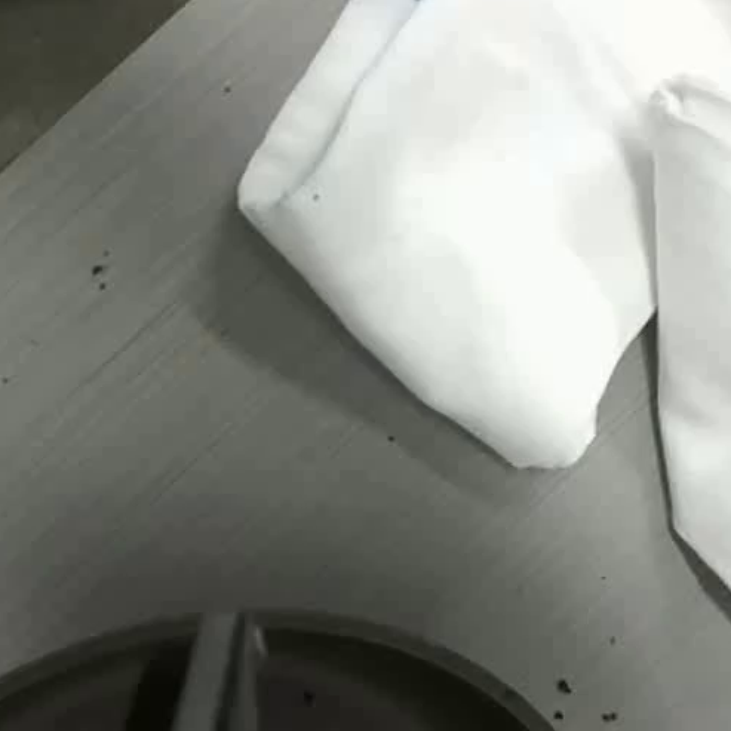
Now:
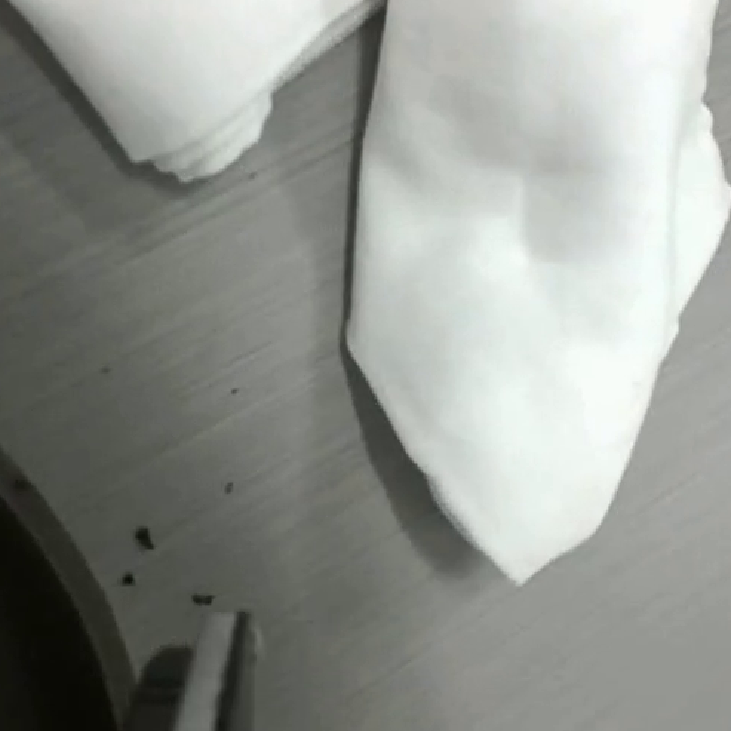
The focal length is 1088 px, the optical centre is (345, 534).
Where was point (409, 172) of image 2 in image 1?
[697, 420]
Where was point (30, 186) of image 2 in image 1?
[456, 497]
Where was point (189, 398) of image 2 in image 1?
[573, 591]
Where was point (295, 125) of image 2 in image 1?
[610, 404]
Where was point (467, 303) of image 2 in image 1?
out of view
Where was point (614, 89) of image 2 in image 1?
out of view
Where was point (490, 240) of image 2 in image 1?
out of view
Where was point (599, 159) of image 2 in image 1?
out of view
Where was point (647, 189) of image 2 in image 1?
out of view
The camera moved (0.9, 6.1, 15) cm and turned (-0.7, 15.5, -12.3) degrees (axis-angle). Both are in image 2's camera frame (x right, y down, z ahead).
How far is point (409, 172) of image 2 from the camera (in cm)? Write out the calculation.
In image 1: (697, 420)
Lens distortion: small
With the camera's turn undone = (697, 420) rotated by (0.7, -15.5, 12.3) degrees = (410, 456)
Disparity in y = 456 − 172 = 284 px
Pixels from centre = 456 − 534 = -78 px
Depth = (focal length × move down − pixels from centre × move ahead) / disparity = (1088 × 6.1 − (-78) × 15) / 284 = (6636.8 − (-1170)) / 284 = 7806.8 / 284 = 27.5 cm
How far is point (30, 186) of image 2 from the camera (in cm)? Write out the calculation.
In image 1: (456, 497)
Lens distortion: small
With the camera's turn undone = (456, 497) rotated by (0.7, -15.5, 12.3) degrees = (169, 476)
Disparity in y = 476 − 186 = 290 px
Pixels from centre = 476 − 534 = -58 px
Depth = (focal length × move down − pixels from centre × move ahead) / disparity = (1088 × 6.1 − (-58) × 15) / 290 = (6636.8 − (-870)) / 290 = 7506.8 / 290 = 25.9 cm
